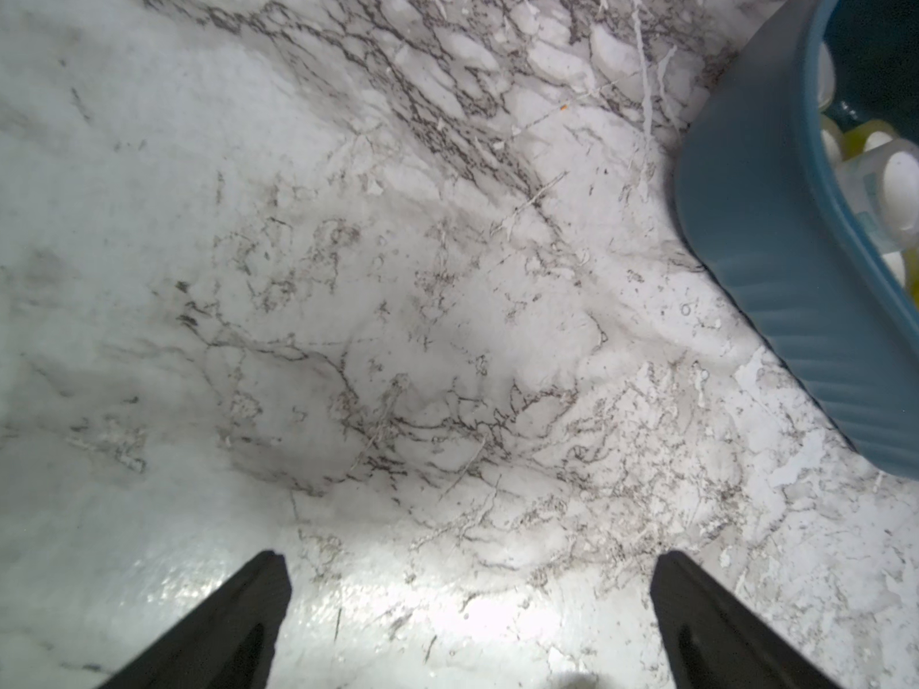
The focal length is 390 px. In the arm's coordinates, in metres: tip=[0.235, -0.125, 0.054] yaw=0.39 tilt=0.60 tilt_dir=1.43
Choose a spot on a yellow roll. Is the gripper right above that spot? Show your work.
Yellow roll: at (873, 132)
Going straight down, the gripper lands at: (421, 506)
Error right in the image ≈ 0.225 m
Error up in the image ≈ 0.156 m
Image right, in the arm's axes = (cos(yaw), sin(yaw)) = (cos(0.39), sin(0.39)) = (0.925, 0.380)
Image up, in the arm's axes = (-sin(yaw), cos(yaw)) = (-0.380, 0.925)
Move = error right × image right + error up × image up = 0.225 × (0.925, 0.380) + 0.156 × (-0.380, 0.925) = (0.149, 0.230) m
Target = tip + move = (0.235, -0.125) + (0.149, 0.230) = (0.384, 0.105) m
Distance to move = √(0.149² + 0.230²) = 0.274 m
Lined up (within 0.02 m)? 0.274 ≥ 0.02, so no
